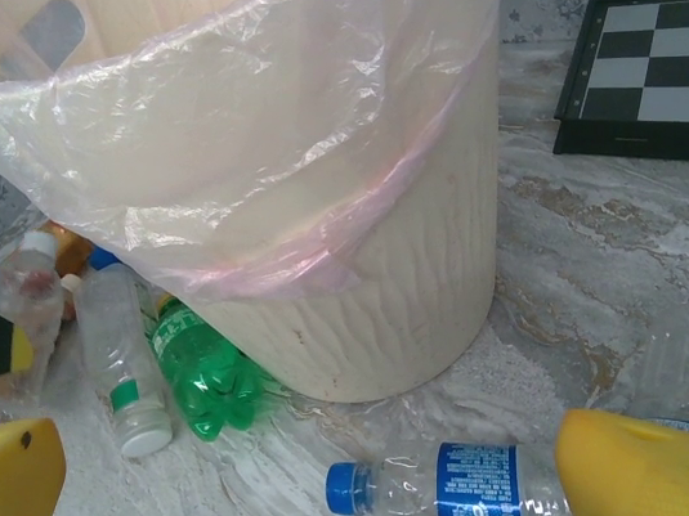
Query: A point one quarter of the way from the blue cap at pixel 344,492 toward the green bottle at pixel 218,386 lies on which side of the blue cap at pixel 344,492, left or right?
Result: Left.
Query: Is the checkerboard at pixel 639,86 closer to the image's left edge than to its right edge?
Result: No.
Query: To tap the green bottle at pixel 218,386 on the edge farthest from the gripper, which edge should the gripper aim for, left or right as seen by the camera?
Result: Left.
